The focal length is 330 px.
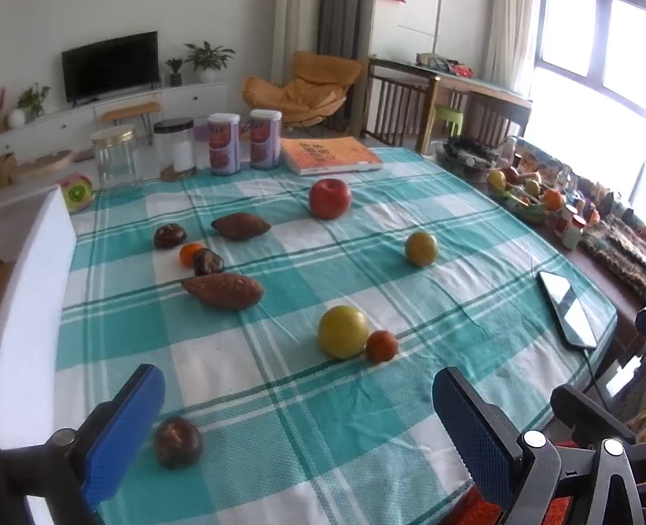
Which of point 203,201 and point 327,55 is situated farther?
point 327,55

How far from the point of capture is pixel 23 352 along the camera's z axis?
18.6 centimetres

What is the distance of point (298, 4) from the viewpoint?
2118 millimetres

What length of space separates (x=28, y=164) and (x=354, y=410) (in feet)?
9.956

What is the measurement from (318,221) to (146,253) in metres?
0.265

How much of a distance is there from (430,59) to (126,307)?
2634 mm

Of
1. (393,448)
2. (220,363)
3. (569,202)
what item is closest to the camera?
(393,448)

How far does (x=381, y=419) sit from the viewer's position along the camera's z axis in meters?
0.268

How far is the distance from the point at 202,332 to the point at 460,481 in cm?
29.3

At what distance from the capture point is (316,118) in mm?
1919

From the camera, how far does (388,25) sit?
83.01 inches

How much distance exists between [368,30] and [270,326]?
103.18 inches

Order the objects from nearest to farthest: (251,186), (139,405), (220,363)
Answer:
1. (139,405)
2. (220,363)
3. (251,186)

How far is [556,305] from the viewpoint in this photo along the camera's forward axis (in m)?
0.402

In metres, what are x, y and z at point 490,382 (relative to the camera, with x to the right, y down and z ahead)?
(0.186, 0.127, 0.307)

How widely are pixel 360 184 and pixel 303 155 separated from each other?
0.453ft

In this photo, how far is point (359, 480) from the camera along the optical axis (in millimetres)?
220

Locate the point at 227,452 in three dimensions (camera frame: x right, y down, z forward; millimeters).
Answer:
(-75, 154, 224)

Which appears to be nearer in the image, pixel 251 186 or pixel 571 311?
pixel 571 311

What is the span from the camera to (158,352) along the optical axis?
11.51 inches

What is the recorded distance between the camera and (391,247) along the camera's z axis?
1.583ft

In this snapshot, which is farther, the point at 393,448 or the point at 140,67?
the point at 140,67

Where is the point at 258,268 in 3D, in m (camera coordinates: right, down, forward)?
(-0.081, 0.007, 0.410)
